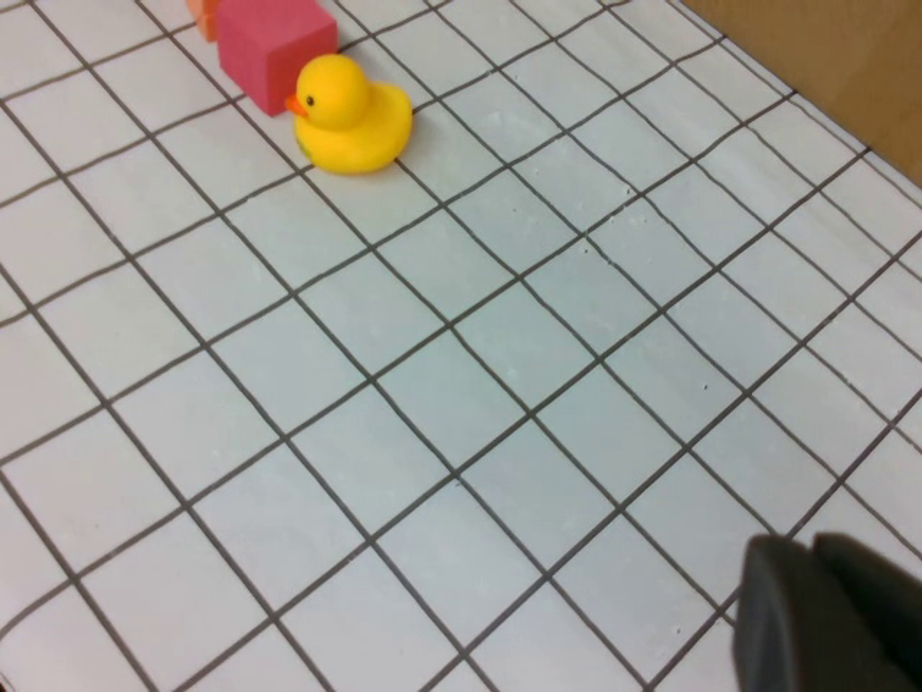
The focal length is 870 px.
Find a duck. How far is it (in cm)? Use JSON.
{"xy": [349, 111], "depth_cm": 35.6}
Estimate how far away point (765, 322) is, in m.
0.377
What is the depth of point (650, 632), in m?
0.302
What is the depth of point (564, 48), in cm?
44.3
